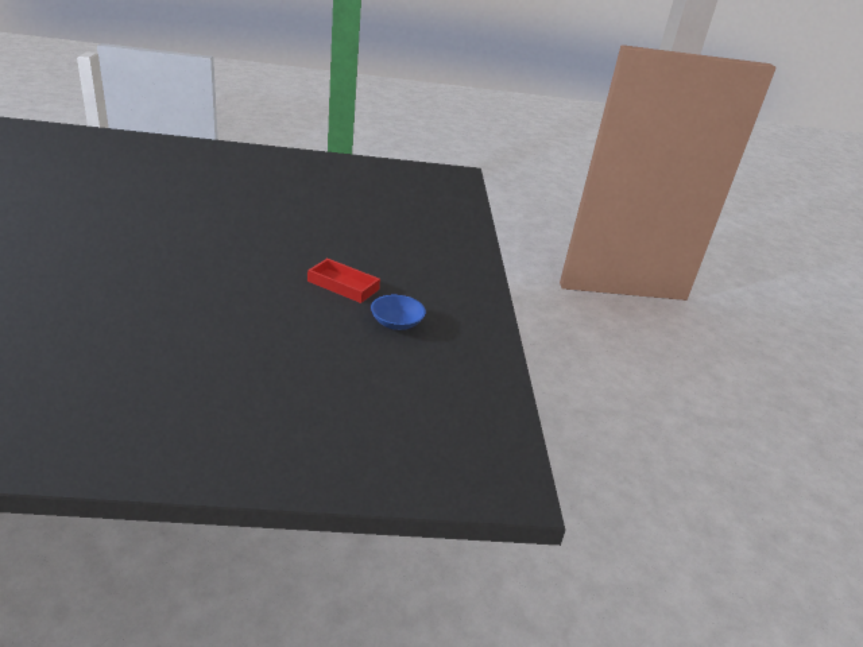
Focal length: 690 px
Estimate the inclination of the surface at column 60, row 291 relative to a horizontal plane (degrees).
0
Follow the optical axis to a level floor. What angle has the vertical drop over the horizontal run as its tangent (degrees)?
33
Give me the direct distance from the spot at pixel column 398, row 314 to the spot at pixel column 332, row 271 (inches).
6
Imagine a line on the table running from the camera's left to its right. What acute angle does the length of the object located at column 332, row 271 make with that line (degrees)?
29
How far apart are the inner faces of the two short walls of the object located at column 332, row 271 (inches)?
4
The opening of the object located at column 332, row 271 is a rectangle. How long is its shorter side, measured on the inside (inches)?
2
